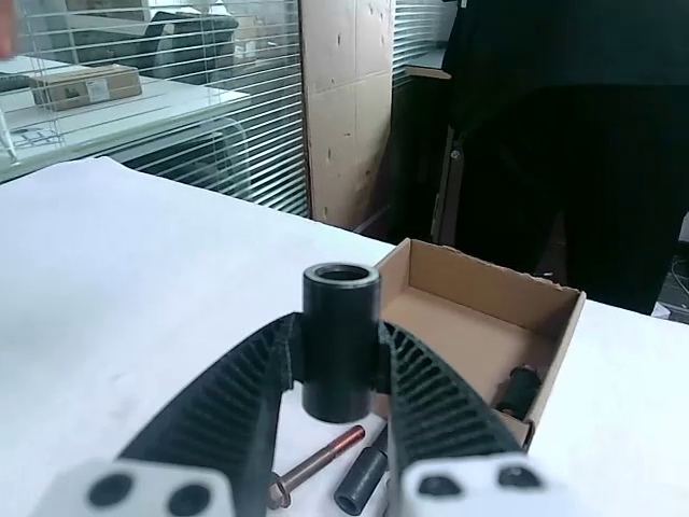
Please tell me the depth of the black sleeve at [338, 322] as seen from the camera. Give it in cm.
about 12.0 cm
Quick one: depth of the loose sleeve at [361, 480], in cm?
about 27.4 cm
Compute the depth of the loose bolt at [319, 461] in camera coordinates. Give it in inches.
about 11.5 in
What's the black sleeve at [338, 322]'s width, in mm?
about 19 mm
